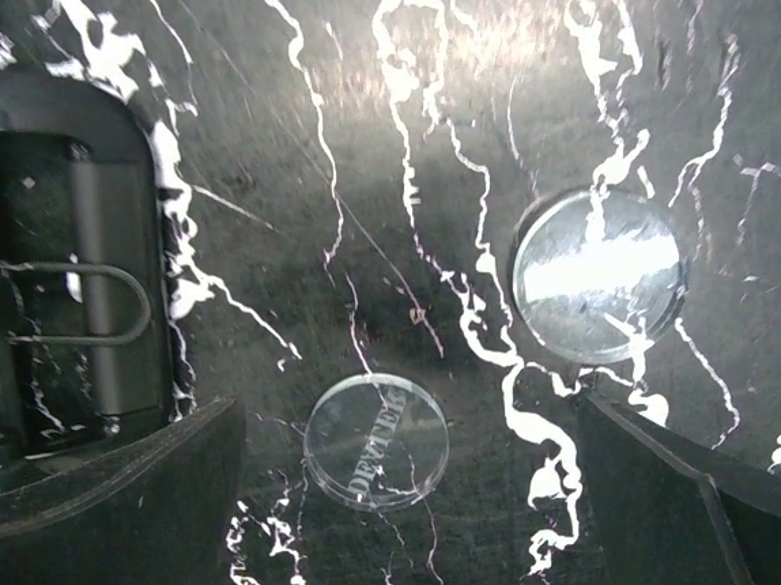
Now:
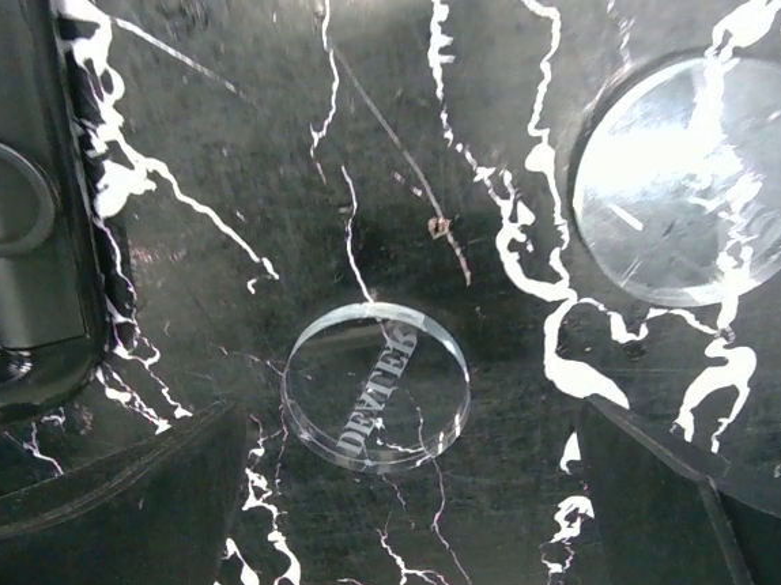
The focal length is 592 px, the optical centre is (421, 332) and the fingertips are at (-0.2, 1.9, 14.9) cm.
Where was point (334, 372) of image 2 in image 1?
[343, 428]
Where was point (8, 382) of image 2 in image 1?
[103, 440]
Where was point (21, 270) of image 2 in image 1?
[119, 356]
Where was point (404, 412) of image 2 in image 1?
[399, 460]
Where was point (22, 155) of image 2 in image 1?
[133, 276]
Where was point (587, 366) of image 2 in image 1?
[538, 416]
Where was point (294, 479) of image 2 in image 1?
[313, 525]
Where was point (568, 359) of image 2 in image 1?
[523, 412]
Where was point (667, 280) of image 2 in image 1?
[588, 345]
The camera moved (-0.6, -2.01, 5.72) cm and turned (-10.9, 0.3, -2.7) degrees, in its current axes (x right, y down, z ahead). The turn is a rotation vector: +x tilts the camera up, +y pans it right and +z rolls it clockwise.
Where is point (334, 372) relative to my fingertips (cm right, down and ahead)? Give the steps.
Same point in image 1: (343, 428)
Lens distortion: small
With the camera's turn undone = (343, 428) rotated by (10.9, -0.3, 2.7) degrees = (339, 311)
Parallax in y = 311 − 372 = -61 px
Pixels from centre = 311 − 332 = -21 px
Depth = (focal length × move down − pixels from centre × move ahead) / parallax = (592 × (-2.01) − (-21) × 5.72) / (-61) = (-1189.92 − (-120.12)) / (-61) = -1069.8 / (-61) = 17.5 cm
Right of the camera = (x − centre x) × depth / focal length = (334 − 421) × 17.5 / 592 = -2.6 cm
Down from the camera = (y − centre y) × depth / focal length = (372 − 332) × 17.5 / 592 = 1.2 cm
From the fingertips = (right, down, depth) − fingertips = (-2.6, 1.2, 17.5) − (-0.2, 1.9, 14.9) = (-2.4, -0.7, 2.6) cm
Between the fingers? no
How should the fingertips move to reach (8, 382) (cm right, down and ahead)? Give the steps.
Same point in image 1: (103, 440)
Lens distortion: small
With the camera's turn undone = (103, 440) rotated by (10.9, -0.3, 2.7) degrees = (101, 311)
Parallax in x = 101 − 8 = 93 px
Pixels from centre = 101 − 421 = -320 px
Depth = (focal length × move right − pixels from centre × move ahead) / parallax = (592 × (-0.6) − (-320) × 5.72) / 93 = (-355.2 − (-1830.4)) / 93 = 1475.2 / 93 = 15.9 cm
Right of the camera = (x − centre x) × depth / focal length = (8 − 421) × 15.9 / 592 = -11.1 cm
Down from the camera = (y − centre y) × depth / focal length = (382 − 332) × 15.9 / 592 = 1.3 cm
From the fingertips = (right, down, depth) − fingertips = (-11.1, 1.3, 15.9) − (-0.2, 1.9, 14.9) = (-10.9, -0.6, 1.0) cm
Between the fingers? no
